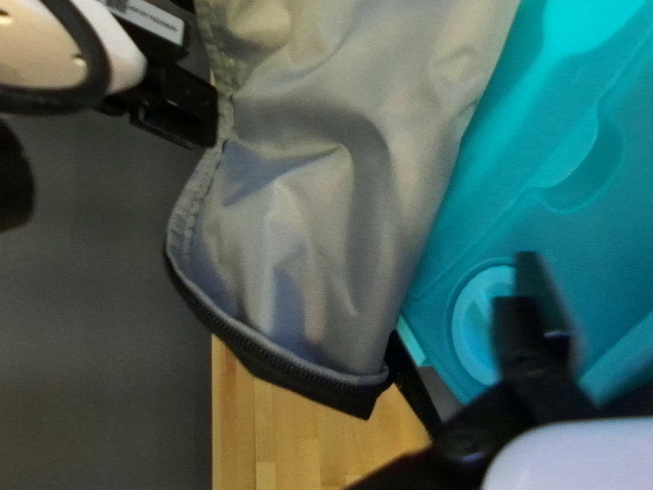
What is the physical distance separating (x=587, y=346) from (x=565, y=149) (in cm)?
6.5

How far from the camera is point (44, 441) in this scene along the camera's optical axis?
1.983ft

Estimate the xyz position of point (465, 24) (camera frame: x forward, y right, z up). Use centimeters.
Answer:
(19.8, 4.7, 7.5)

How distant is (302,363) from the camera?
0.23 metres

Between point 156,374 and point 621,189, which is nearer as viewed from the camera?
point 621,189

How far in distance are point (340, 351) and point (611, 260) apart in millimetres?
106

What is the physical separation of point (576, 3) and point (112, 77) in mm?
164

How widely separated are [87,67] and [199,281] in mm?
90

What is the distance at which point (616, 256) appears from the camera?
0.554ft

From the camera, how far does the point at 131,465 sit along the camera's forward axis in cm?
64.0

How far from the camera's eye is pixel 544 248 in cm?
18.9

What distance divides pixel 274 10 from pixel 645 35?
15.3cm

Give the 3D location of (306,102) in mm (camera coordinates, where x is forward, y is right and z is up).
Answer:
(234, -7, 55)

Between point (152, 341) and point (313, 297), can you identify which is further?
point (152, 341)

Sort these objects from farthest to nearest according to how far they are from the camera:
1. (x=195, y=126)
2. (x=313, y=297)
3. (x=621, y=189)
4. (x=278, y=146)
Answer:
(x=195, y=126) > (x=278, y=146) > (x=313, y=297) > (x=621, y=189)

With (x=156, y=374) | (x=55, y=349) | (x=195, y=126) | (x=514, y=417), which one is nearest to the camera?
(x=514, y=417)

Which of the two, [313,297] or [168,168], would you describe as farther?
[168,168]

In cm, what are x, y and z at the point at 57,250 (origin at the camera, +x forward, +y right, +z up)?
(65.9, -27.7, -0.5)

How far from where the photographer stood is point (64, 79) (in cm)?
22.1

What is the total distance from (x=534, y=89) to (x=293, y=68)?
97 millimetres

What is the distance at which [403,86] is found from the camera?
0.680 ft

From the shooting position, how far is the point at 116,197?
0.71 meters

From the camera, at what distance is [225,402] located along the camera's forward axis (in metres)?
0.54
